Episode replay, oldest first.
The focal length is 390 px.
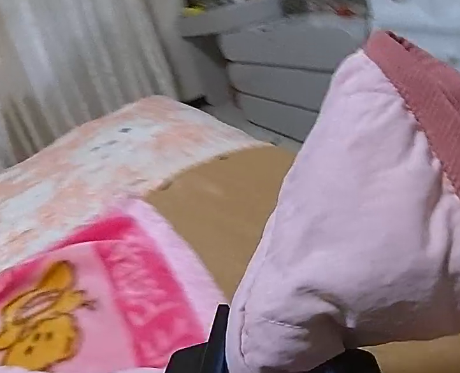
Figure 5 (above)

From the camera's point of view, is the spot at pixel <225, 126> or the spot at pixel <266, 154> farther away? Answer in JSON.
{"answer": "spot at pixel <225, 126>"}
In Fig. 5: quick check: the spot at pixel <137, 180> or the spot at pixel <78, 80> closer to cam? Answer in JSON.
{"answer": "spot at pixel <137, 180>"}
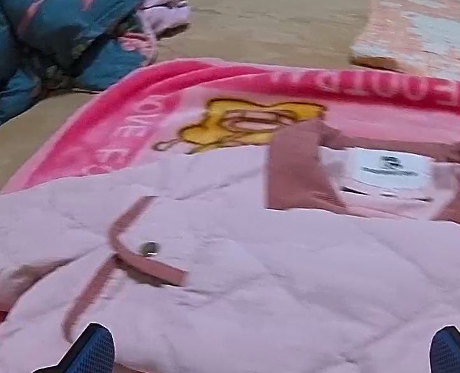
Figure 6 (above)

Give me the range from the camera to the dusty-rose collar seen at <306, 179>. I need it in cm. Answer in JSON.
{"answer_cm": 34.1}
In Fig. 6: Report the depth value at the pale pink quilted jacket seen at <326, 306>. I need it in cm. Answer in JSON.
{"answer_cm": 22.0}
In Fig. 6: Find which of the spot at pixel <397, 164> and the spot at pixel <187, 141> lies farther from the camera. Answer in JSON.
{"answer": "spot at pixel <187, 141>"}
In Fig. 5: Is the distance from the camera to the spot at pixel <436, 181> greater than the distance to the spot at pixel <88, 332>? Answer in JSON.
{"answer": false}
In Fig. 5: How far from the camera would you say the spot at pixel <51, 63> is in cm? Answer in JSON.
{"answer_cm": 237.5}
